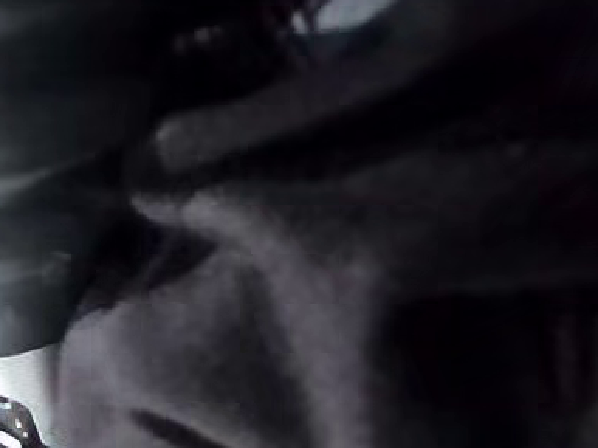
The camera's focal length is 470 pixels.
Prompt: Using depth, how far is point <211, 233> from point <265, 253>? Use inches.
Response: 0.3 in or so.

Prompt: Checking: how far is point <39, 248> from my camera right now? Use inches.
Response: The camera is 2.4 in from point <39, 248>.

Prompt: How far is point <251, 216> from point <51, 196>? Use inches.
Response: I'd say 1.1 in.

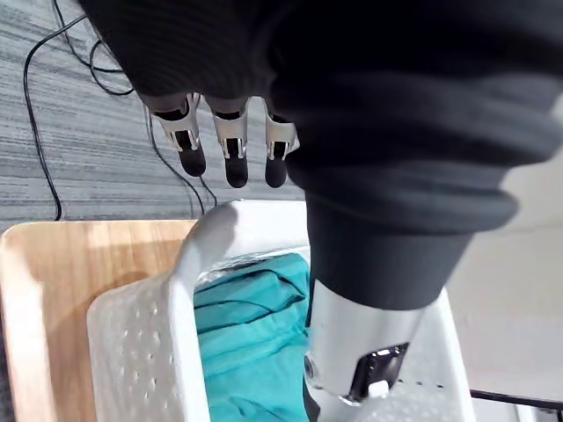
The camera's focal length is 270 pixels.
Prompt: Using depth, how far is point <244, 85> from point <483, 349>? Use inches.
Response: 12.6 in or so.

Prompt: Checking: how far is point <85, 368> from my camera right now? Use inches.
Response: The camera is 4.8 in from point <85, 368>.

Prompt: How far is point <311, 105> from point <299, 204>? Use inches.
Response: I'd say 3.2 in.

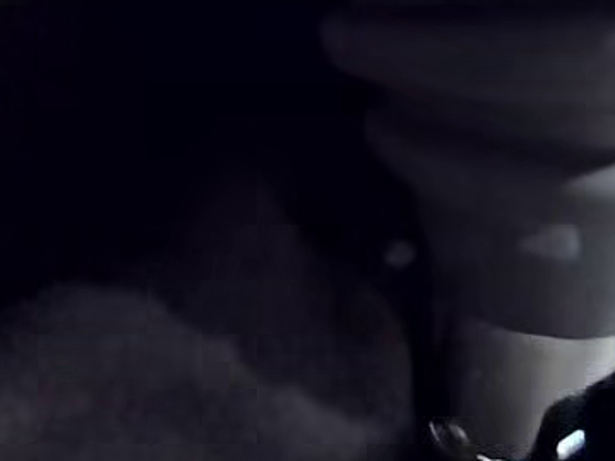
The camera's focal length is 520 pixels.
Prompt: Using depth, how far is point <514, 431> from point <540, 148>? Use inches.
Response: 1.8 in or so.

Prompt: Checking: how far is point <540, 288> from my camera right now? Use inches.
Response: The camera is 2.8 in from point <540, 288>.

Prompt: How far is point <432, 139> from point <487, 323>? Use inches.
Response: I'd say 1.1 in.

